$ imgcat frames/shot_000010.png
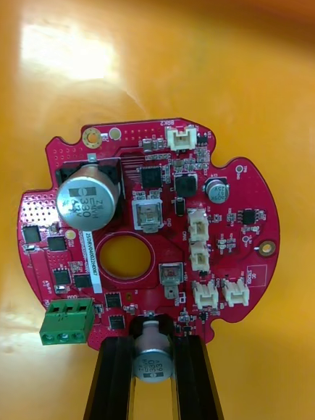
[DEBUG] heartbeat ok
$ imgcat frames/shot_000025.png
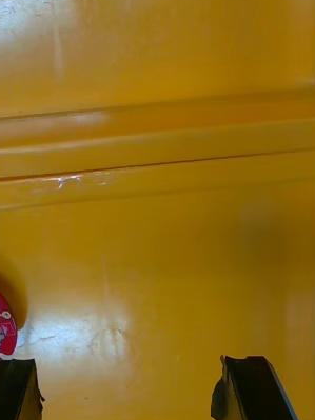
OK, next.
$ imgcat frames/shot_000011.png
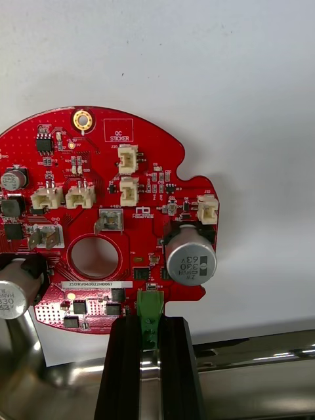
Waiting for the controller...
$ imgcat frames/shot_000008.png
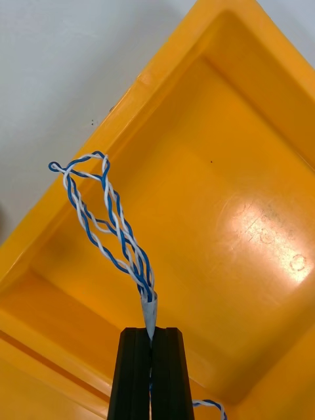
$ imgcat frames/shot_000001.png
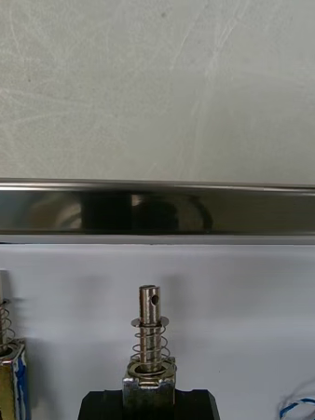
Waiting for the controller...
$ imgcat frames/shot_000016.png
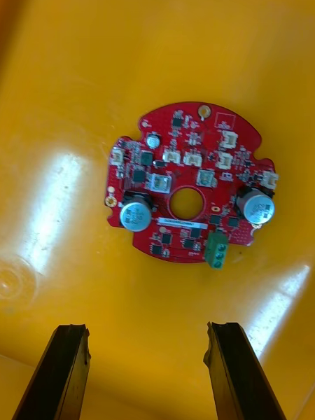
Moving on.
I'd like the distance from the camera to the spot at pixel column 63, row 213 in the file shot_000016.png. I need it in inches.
Approx. 6.3 inches.
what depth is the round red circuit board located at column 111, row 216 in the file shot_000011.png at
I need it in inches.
Approx. 3.8 inches.
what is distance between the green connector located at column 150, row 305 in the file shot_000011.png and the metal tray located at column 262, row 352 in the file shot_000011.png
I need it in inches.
Approx. 2.8 inches.
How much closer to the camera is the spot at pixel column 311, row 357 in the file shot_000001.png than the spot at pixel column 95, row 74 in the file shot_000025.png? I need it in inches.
4.3 inches.
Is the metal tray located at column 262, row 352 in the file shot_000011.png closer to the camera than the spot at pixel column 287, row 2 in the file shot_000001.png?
No.
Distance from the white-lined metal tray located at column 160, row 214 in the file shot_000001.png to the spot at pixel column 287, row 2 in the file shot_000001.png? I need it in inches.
Approx. 2.9 inches.
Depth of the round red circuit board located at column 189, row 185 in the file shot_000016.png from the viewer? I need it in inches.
Approx. 5.9 inches.
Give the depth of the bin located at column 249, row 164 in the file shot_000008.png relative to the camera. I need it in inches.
Approx. 10.2 inches.
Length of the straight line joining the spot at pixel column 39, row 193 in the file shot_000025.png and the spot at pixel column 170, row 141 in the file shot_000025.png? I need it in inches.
Approx. 2.7 inches.
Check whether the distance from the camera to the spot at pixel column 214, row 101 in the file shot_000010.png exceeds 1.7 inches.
Yes.
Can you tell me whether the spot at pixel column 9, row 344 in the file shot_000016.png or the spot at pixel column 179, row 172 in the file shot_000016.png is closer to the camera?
The spot at pixel column 179, row 172 in the file shot_000016.png.
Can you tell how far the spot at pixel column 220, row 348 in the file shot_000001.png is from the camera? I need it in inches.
Approx. 4.8 inches.
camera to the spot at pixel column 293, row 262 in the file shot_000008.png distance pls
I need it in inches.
Approx. 11.3 inches.
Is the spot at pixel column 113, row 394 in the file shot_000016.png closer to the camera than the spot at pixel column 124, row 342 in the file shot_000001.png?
No.
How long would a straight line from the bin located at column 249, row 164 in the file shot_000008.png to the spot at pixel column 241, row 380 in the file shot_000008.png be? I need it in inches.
Approx. 10.1 inches.
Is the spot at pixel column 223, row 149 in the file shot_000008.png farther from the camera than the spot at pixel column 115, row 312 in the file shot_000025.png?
No.
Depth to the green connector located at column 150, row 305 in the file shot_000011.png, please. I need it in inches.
Approx. 4.0 inches.
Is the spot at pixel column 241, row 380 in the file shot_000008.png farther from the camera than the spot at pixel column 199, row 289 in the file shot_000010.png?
Yes.
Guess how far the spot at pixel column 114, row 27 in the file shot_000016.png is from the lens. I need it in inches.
Approx. 5.7 inches.
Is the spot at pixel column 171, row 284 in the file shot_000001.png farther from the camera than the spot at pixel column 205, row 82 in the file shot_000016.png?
No.
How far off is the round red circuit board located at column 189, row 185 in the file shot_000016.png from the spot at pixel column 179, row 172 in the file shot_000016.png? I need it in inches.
Approx. 0.4 inches.
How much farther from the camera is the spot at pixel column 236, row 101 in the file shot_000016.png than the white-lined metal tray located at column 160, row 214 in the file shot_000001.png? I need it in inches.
2.9 inches.
